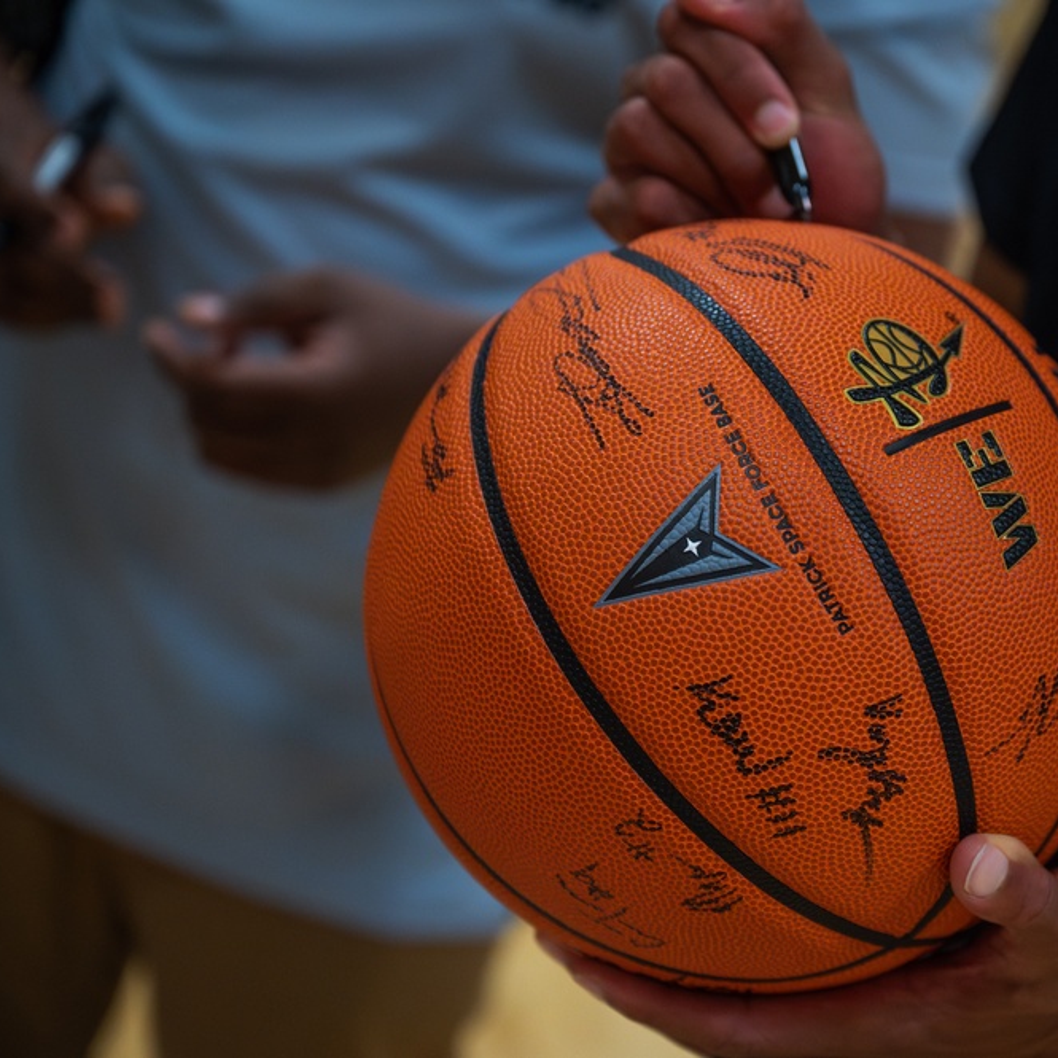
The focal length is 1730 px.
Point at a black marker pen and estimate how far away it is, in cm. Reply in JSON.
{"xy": [73, 143], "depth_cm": 74.3}
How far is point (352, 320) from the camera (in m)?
0.710
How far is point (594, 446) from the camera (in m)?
0.485
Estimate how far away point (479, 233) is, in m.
0.758
